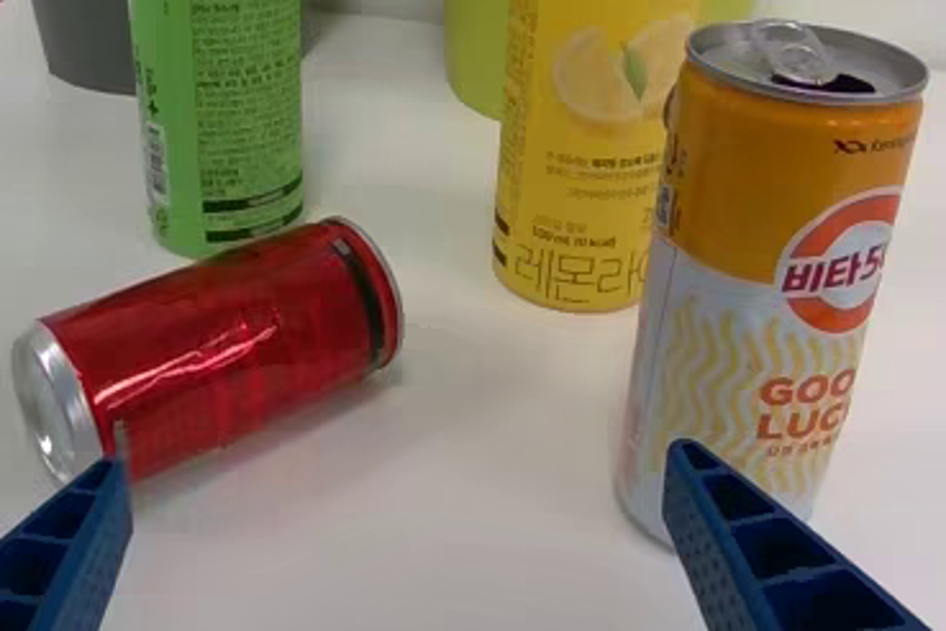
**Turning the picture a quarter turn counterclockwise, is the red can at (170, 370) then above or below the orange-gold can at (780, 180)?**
Below.

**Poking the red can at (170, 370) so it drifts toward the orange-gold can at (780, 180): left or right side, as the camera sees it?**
Left.

